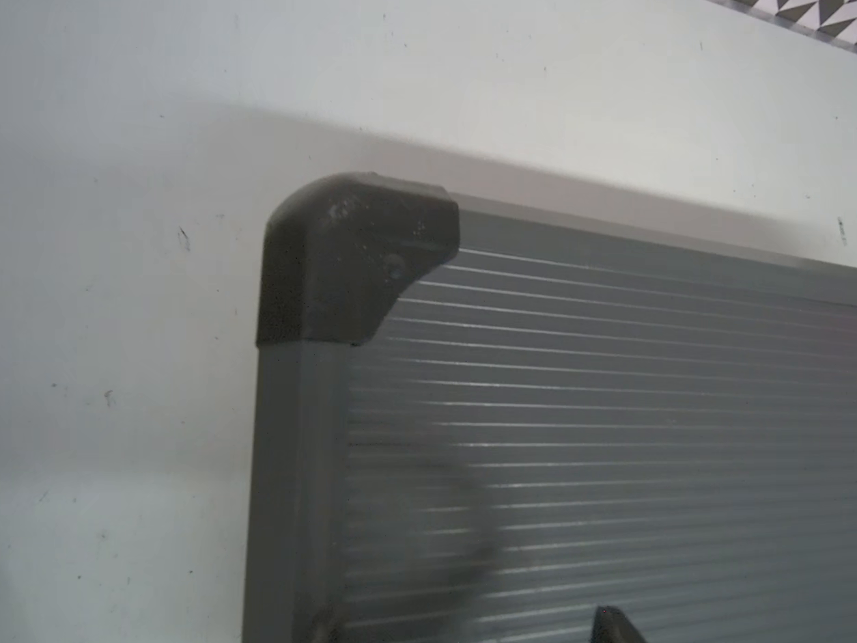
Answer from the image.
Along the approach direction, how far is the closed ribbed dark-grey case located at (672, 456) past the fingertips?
4.6cm
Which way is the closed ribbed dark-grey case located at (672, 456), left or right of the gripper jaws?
right
